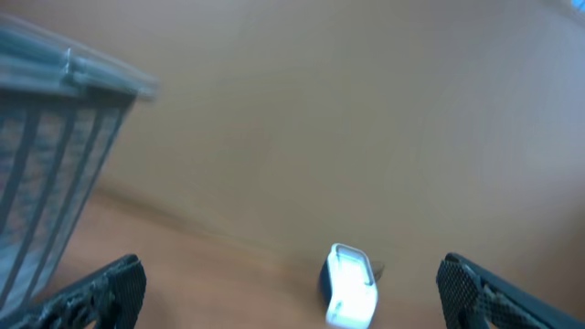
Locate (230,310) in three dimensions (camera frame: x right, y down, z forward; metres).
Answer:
(-0.098, 0.229, 0.466)

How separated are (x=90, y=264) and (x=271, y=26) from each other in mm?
508

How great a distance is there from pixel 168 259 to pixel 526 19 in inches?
33.33

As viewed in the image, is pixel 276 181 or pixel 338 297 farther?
pixel 276 181

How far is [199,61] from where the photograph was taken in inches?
22.55

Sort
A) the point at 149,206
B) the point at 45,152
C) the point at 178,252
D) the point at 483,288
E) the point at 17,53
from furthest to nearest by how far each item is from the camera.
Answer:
the point at 149,206, the point at 178,252, the point at 17,53, the point at 45,152, the point at 483,288

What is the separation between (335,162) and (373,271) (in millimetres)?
283

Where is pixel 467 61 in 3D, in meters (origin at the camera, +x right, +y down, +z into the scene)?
(0.365, -0.217, 0.615)

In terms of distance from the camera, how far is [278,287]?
1.921 ft

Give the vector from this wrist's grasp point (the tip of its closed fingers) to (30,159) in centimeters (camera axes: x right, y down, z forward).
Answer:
(-17.8, -3.8, 10.5)

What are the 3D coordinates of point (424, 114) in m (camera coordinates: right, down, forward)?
(0.281, -0.108, 0.632)

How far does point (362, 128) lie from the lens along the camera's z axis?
2.058 ft

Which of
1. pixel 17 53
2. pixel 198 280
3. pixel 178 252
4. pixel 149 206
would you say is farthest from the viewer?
pixel 149 206

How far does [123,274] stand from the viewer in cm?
8.4

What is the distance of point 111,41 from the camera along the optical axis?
1.811ft

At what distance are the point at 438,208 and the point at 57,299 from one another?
731mm

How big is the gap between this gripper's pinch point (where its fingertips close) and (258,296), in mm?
482

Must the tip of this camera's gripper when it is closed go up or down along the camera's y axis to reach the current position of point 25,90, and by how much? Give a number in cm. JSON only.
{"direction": "up", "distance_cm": 7.5}

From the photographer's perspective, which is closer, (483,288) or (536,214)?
(483,288)

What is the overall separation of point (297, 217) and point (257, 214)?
0.089 meters

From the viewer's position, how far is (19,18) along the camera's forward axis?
531 millimetres

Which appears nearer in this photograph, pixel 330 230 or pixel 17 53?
pixel 17 53

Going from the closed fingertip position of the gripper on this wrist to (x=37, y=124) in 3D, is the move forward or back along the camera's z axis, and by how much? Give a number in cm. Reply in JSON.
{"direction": "forward", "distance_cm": 9.3}

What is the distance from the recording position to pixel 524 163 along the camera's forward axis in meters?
0.675

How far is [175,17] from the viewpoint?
0.552 metres

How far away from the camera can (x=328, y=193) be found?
65.1 centimetres

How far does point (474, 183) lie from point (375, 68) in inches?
13.87
